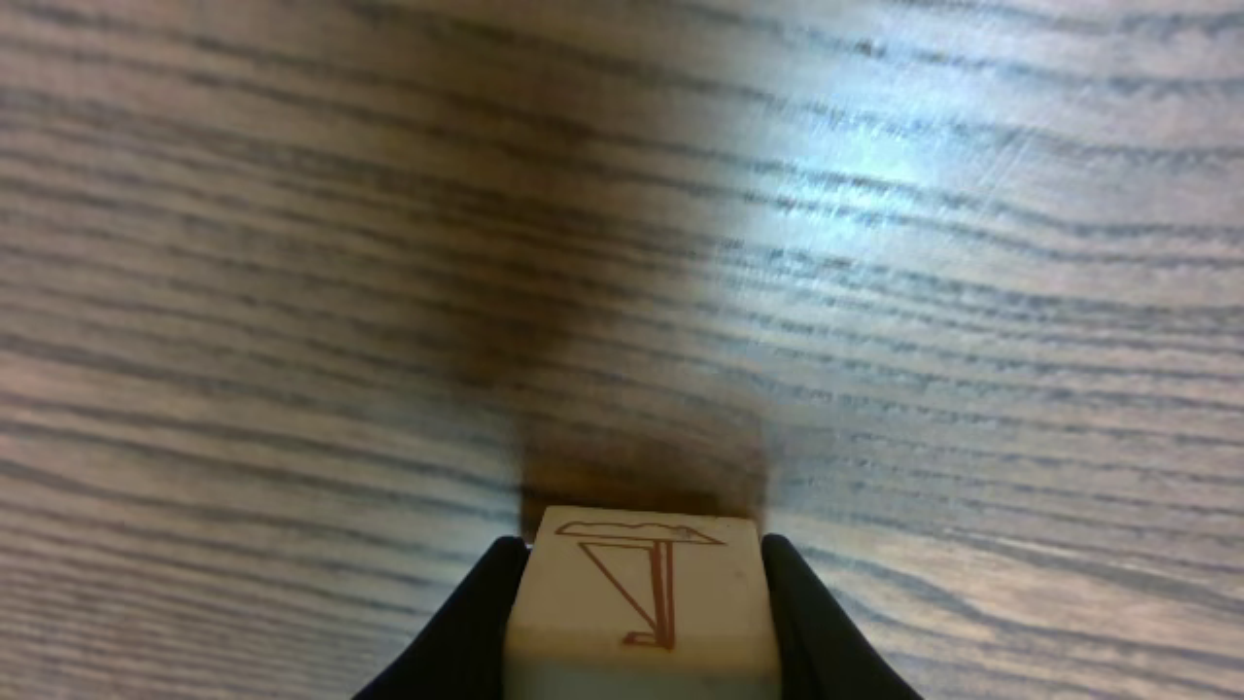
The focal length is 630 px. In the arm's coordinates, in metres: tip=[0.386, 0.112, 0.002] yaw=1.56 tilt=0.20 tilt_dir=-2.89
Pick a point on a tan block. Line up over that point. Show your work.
Tan block: at (642, 623)
Spot straight below the gripper: (620, 543)
Gap right in the picture ≈ 0.004 m
Gap up in the picture ≈ 0.008 m, ignoring height (the point only appears below the landing spot because of the viewpoint)
Picture right, in the arm's axes = (cos(yaw), sin(yaw)) = (cos(1.56), sin(1.56)) = (0.011, 1.000)
Picture up, in the arm's axes = (-sin(yaw), cos(yaw)) = (-1.000, 0.011)
Move = gap right * picture right + gap up * picture up = 0.004 * (0.011, 1.000) + 0.008 * (-1.000, 0.011) = (-0.008, 0.004) m
Goal = tip + move = (0.386, 0.112) + (-0.008, 0.004) = (0.378, 0.116) m
Distance to move = sqrt((-0.008)^2 + 0.004^2) = 0.009 m
Already lined up (within 0.02 m)? 0.009 < 0.02, so yes
